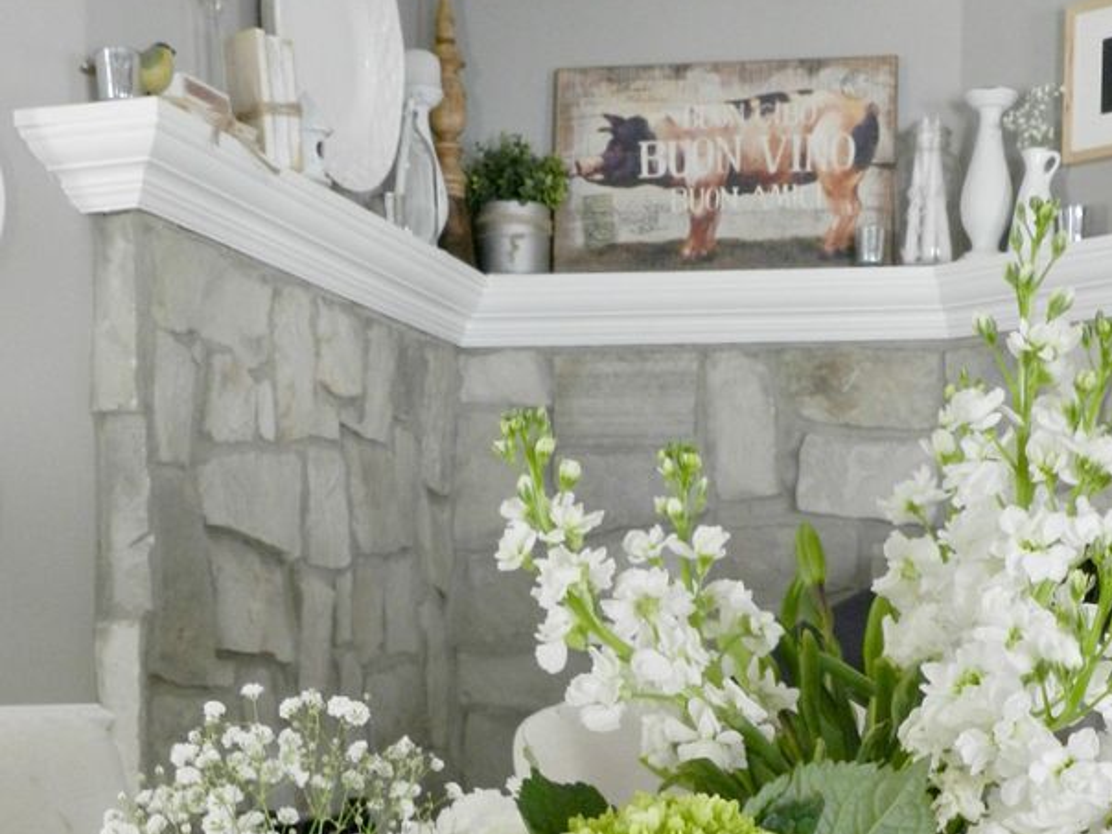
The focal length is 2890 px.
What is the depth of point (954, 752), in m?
1.303
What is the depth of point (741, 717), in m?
1.379
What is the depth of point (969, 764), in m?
1.280
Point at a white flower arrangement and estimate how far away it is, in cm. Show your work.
Pixel: (1013, 545)
Edge pixels: (969, 822), (1052, 208)
Apparent span = √((1052 - 969)² + (822 - 208)²) = 620 px
Actual span ≈ 27.7 cm
Distance from the camera = focal length · actual span / apparent span = 2890 · 27.7 / 620 = 129.1 cm
